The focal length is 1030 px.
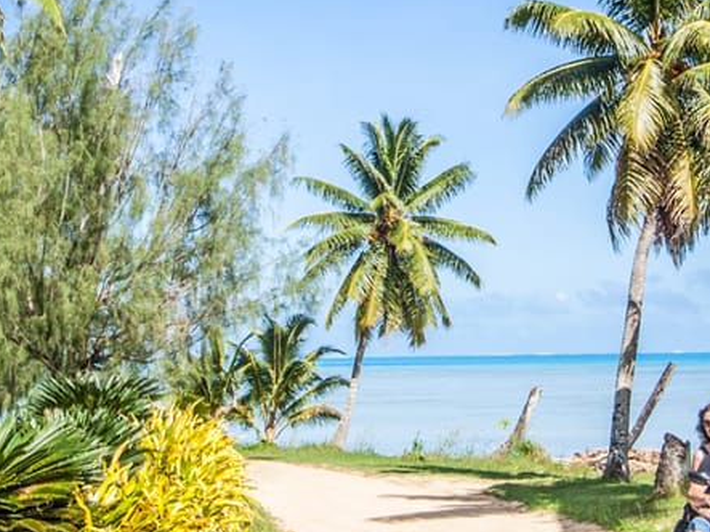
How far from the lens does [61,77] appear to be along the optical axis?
77.3 ft

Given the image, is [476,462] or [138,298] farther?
[476,462]

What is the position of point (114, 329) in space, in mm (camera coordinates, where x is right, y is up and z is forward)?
(-5276, -1449, 23616)

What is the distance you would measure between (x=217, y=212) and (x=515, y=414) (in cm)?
4046

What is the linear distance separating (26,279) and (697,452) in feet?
59.6

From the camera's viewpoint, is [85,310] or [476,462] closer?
[85,310]

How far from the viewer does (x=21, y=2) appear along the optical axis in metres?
21.2

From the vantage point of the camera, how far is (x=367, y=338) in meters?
35.7

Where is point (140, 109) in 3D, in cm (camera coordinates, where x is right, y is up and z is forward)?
(-479, 349, 2438)

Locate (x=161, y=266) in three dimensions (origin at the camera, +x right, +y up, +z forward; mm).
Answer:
(-4332, -60, 24102)

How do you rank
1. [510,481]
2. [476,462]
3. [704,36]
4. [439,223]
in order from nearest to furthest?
1. [704,36]
2. [510,481]
3. [476,462]
4. [439,223]

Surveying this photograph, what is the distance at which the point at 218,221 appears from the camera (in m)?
24.8

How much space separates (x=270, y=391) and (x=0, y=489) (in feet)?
88.8

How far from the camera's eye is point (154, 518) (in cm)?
793

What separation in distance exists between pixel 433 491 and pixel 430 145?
59.7 feet

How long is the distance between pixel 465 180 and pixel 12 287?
1764 cm

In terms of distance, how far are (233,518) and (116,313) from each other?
14.4 meters

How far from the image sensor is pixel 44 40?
23.4m

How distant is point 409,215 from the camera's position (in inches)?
1396

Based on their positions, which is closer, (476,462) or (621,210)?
(621,210)

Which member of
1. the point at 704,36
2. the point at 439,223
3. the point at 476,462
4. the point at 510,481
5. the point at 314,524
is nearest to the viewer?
the point at 314,524

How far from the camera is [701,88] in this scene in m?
19.0

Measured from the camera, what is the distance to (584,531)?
13.7 metres
